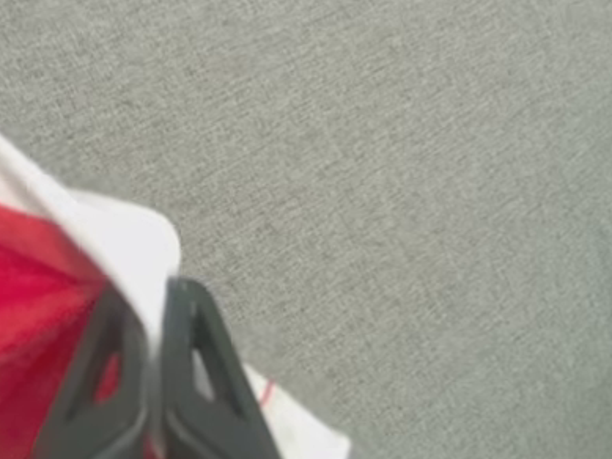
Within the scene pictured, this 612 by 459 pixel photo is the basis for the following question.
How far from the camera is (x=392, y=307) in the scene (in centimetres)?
27.0

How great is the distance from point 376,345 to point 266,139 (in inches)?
3.03

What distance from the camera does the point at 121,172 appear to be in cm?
21.6

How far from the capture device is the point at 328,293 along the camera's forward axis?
0.253 metres

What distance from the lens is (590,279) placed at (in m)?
0.344

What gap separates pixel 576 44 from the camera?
0.367 meters

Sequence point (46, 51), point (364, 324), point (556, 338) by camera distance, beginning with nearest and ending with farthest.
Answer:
point (46, 51), point (364, 324), point (556, 338)

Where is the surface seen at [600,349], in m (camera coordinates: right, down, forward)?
(0.117, 0.049, 0.343)

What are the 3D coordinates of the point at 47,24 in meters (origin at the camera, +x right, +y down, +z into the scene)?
(-0.074, -0.060, 0.213)

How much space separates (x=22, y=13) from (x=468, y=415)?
0.201 metres

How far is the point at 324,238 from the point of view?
0.841 ft

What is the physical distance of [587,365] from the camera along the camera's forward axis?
1.102 feet

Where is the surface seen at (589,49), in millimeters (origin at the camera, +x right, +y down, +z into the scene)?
(120, -79, 373)

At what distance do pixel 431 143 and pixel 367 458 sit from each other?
11.6 cm

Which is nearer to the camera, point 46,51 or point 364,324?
point 46,51

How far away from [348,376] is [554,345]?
107 millimetres

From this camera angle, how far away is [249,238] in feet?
0.780

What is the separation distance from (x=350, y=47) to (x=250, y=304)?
0.338 feet

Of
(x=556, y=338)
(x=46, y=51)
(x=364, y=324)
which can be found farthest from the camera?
(x=556, y=338)

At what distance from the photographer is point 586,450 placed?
32.9 cm

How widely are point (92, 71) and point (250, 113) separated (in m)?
0.054

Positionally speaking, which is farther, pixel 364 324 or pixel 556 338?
pixel 556 338
